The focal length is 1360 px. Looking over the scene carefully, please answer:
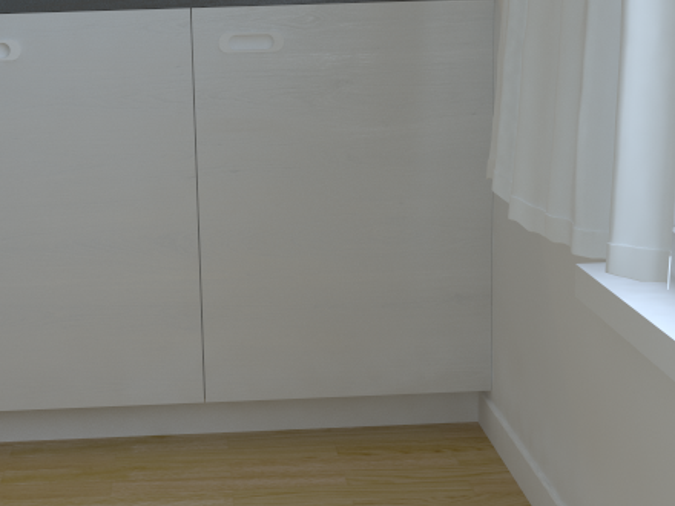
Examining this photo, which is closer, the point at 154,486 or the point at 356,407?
the point at 154,486

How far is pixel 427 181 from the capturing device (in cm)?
276

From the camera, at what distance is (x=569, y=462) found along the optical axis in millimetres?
2296

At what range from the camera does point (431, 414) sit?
2.97 meters

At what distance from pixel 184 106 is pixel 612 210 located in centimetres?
122

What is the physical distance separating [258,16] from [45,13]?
42cm

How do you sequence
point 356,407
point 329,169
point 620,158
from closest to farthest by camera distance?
point 620,158 → point 329,169 → point 356,407

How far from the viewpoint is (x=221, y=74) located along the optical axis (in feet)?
8.77

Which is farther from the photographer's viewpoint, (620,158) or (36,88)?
(36,88)

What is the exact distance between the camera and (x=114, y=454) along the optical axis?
110 inches

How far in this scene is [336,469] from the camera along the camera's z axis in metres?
2.71

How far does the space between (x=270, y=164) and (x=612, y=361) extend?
931 mm

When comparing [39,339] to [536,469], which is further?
[39,339]

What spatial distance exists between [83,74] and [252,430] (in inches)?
33.5

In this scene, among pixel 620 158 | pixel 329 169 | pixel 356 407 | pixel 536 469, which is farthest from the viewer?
pixel 356 407

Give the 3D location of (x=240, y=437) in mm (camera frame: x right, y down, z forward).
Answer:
(-208, 394, 2892)

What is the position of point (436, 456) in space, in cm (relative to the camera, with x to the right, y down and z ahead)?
(20, 41, 278)

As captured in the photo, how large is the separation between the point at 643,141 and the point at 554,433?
0.88 meters

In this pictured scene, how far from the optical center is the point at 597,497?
2.15 m

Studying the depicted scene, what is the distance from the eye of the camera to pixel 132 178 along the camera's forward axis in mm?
2695

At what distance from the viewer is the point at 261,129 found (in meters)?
2.70

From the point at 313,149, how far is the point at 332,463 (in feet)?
2.08

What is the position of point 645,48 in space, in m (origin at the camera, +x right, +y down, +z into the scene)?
(0.36, -0.24, 1.62)
